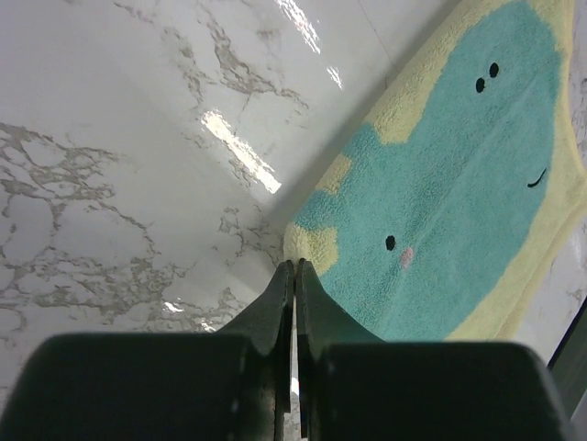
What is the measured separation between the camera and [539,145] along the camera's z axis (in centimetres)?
26.6

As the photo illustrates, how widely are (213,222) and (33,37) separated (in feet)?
0.286

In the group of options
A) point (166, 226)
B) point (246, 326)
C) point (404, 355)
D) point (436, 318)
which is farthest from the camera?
point (436, 318)

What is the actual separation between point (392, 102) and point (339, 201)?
2.34 inches

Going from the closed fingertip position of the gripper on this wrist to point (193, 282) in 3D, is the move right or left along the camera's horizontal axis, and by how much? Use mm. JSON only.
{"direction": "left", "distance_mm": 44}

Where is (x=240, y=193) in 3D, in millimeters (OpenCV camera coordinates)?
(-26, -13, 161)

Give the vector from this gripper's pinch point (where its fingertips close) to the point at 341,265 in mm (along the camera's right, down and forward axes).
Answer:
(24, 3, 35)

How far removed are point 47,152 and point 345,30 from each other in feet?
0.448

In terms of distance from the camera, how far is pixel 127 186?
13.6 centimetres

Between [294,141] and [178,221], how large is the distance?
0.064m

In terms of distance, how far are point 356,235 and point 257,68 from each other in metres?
0.092

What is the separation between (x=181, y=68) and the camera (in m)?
0.137

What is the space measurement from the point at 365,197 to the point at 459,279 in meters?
0.113

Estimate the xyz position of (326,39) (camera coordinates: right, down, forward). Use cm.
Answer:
(1.3, -8.5, 16.6)

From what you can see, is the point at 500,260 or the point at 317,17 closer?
the point at 317,17

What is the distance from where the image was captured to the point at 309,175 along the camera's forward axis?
0.177m

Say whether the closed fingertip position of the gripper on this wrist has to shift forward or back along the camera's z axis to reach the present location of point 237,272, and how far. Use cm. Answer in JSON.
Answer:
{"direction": "forward", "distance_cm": 1.8}

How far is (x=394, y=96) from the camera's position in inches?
7.29

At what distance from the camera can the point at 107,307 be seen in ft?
0.464

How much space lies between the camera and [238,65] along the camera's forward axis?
5.83 inches

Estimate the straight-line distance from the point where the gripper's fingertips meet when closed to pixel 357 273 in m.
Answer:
0.054

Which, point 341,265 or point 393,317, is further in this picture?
point 393,317

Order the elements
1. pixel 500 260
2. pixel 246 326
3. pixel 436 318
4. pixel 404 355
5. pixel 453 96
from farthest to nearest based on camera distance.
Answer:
1. pixel 500 260
2. pixel 436 318
3. pixel 453 96
4. pixel 246 326
5. pixel 404 355

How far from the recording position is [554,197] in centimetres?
29.6

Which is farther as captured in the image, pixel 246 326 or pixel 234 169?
pixel 234 169

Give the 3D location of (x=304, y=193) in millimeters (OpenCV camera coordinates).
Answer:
(3, -14, 178)

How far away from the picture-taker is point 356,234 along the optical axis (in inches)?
7.28
